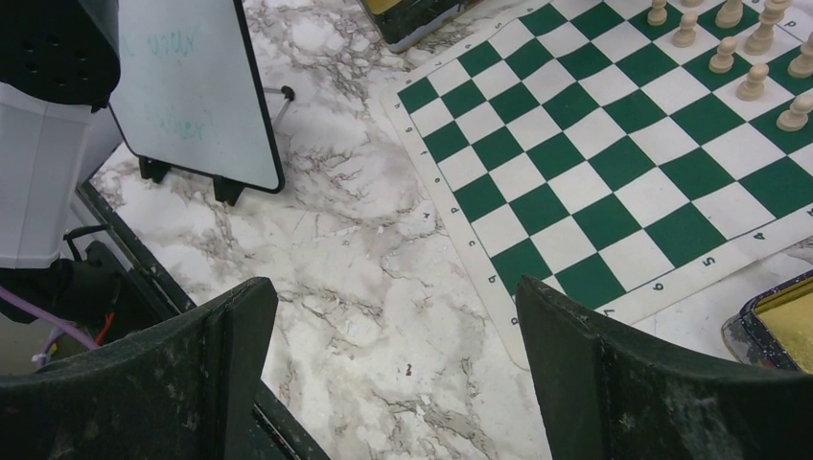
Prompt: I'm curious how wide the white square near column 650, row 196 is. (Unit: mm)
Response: Probably around 39 millimetres.

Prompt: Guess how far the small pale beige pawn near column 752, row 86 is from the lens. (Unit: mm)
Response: 312 millimetres.

